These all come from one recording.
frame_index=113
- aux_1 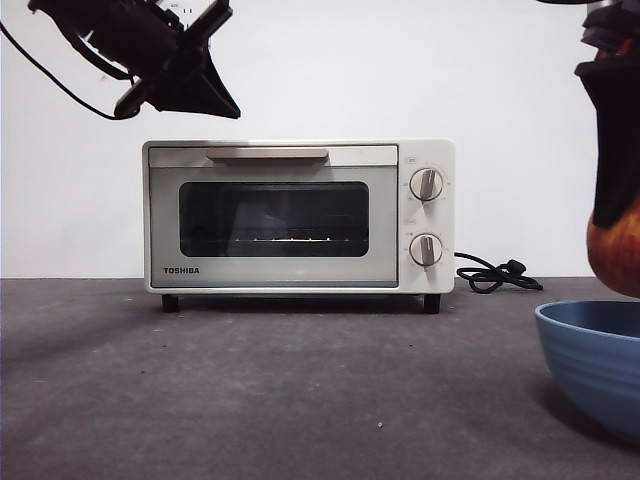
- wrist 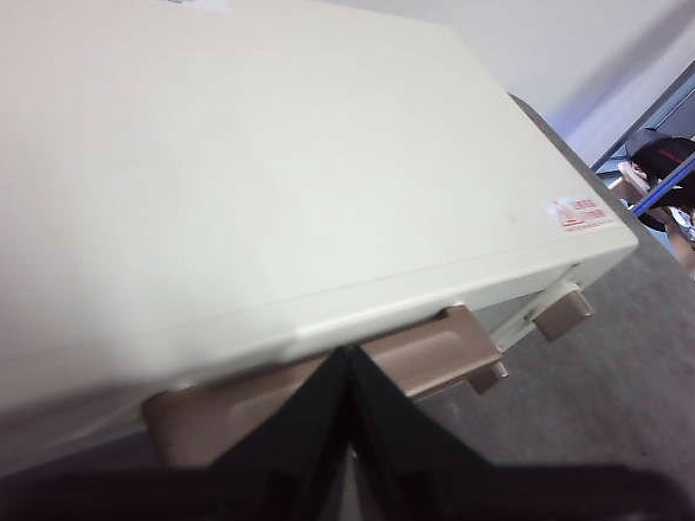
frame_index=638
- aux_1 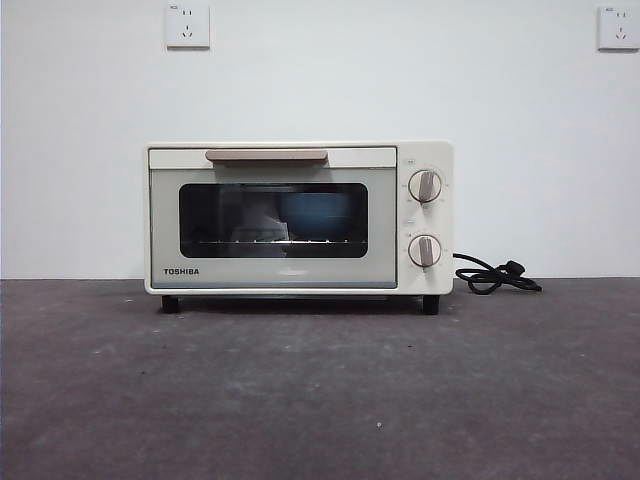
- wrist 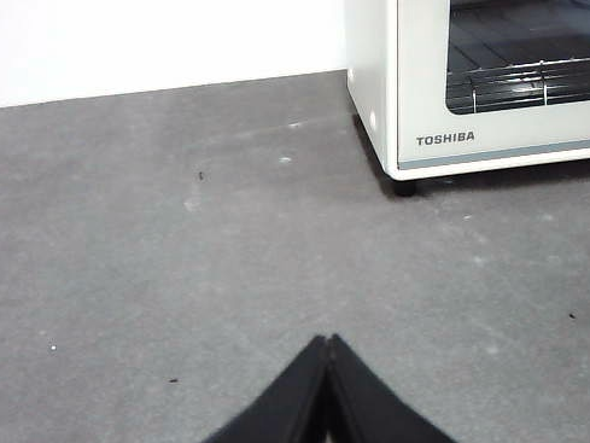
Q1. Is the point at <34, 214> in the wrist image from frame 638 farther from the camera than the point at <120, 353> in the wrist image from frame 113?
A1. yes

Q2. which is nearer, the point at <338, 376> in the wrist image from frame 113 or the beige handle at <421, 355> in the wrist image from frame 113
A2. point at <338, 376> in the wrist image from frame 113

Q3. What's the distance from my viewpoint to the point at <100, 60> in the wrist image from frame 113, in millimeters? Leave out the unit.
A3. 206

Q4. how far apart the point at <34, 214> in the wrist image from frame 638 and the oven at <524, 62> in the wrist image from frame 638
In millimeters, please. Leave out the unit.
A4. 389

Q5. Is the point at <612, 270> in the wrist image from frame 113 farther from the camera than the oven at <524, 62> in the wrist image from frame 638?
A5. yes

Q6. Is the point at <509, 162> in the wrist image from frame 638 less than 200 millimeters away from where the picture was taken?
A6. no

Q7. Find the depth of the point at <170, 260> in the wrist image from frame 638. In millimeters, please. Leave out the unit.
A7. 384

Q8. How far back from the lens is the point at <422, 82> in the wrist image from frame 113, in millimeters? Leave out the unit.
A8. 314

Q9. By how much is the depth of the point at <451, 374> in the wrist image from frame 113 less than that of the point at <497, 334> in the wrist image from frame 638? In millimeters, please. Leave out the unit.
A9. 88

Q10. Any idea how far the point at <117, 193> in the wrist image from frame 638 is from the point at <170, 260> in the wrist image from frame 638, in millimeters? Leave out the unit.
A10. 125

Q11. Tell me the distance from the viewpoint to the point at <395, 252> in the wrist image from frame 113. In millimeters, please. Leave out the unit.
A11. 209

